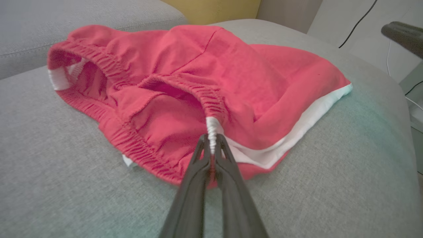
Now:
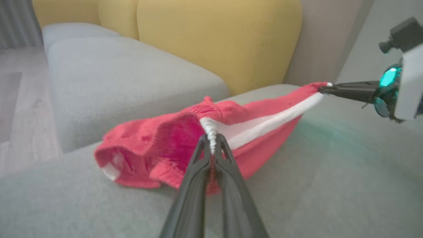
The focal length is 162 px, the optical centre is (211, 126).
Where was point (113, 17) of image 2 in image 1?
out of view
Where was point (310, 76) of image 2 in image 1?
[284, 11]
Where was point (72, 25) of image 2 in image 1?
out of view
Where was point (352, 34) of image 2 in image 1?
out of view
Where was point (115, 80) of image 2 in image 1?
[39, 11]
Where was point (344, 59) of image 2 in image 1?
out of view
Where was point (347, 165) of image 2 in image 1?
hidden
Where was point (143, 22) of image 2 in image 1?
out of view
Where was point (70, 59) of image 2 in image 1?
out of view
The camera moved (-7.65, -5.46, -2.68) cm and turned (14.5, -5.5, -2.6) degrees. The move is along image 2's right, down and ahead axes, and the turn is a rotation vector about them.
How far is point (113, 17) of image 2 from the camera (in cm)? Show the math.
Same point in image 1: out of view, so can't triangulate
Depth ≈ 150.9 cm
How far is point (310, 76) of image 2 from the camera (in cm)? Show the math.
Same point in image 1: (284, 11)
Lens distortion: small
Without the rotation = (284, 11) rotated by (-14.5, 5.5, 2.6) degrees = (297, 64)
Shift in x = 297 - 310 = -13 px
Pixels from centre = 297 - 211 = 86 px
Depth = (focal length * move right - pixels from centre * move ahead) / shift = (162 * (-7.65) - 86 * (-2.68)) / (-13) = (-1239.3 - (-230.48)) / (-13) = -1008.82 / (-13) = 77.6 cm
